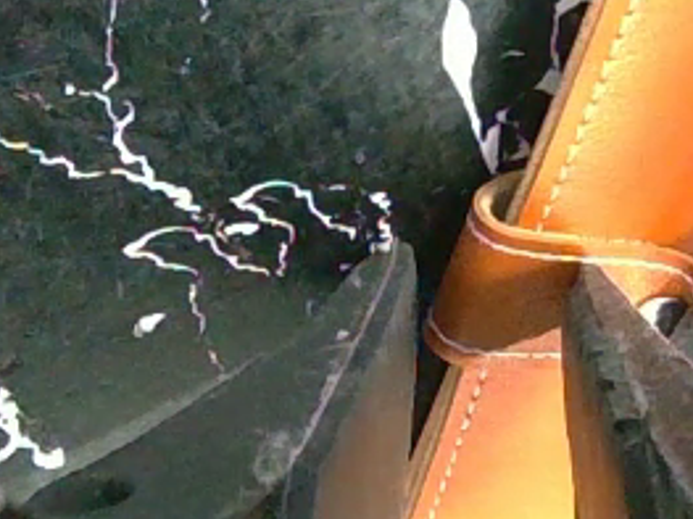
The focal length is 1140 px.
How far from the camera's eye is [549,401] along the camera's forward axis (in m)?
0.164

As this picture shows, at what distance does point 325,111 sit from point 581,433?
4.6 centimetres

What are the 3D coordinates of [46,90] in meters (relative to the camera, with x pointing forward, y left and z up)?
(0.115, 0.029, 0.017)

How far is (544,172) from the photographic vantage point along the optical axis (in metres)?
0.139

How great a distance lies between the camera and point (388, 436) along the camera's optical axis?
5.04 inches

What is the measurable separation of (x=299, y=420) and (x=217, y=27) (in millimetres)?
46

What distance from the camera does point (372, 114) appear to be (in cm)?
13.6

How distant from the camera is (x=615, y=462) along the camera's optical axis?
0.086 m

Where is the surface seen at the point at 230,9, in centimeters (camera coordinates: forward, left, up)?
(11.8, 1.2, 2.6)

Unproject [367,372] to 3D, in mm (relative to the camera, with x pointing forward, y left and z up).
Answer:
(106, -2, -10)

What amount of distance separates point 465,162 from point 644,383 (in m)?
0.057

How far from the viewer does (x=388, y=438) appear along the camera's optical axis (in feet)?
0.420

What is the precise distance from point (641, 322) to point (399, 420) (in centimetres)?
3.5

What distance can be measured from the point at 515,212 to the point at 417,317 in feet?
0.084

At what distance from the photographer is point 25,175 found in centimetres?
12.0

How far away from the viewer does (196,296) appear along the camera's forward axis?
141mm

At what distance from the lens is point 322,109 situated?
13.2cm
